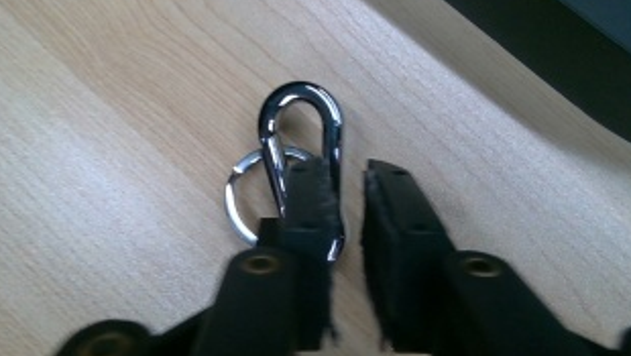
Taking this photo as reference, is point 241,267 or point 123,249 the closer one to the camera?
point 241,267

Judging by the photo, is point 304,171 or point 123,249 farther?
point 123,249

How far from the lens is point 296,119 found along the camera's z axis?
0.13 meters

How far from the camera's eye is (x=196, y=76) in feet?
0.42

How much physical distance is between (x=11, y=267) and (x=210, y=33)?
8.8cm

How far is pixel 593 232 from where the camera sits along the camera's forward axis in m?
0.12

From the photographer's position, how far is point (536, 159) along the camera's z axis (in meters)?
0.12

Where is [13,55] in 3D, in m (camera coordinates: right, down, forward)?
(-0.090, -0.037, 0.130)

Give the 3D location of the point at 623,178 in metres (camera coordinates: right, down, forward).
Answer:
(0.086, 0.000, 0.124)

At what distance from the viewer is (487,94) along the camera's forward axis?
0.416 feet

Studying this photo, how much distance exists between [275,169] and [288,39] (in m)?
0.04

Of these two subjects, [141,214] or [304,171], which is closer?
[304,171]

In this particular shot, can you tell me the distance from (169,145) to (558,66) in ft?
0.35

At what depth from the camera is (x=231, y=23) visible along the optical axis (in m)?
0.13

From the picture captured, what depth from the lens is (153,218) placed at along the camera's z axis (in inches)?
4.86

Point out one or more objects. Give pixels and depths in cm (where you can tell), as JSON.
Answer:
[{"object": "black oval tray", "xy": [581, 68], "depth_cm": 11.2}, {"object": "split ring", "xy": [235, 204]}, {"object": "shiny metal carabiner", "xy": [328, 114], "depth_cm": 11.7}]

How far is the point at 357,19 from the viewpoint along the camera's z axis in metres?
0.13
